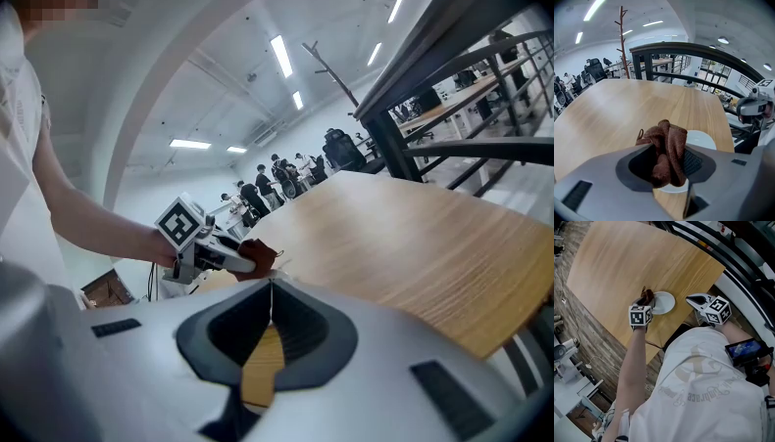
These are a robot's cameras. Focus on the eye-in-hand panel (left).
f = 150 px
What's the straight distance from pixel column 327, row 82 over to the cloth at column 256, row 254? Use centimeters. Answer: 603.2 centimeters
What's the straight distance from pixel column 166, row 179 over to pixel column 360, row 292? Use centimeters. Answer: 425.4 centimeters
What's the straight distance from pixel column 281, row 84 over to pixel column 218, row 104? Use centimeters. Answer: 194.5 centimeters
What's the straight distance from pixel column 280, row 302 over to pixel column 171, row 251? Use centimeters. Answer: 22.5 centimeters
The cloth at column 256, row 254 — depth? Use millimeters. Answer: 277 millimeters
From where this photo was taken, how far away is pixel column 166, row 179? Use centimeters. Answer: 307.3 centimeters
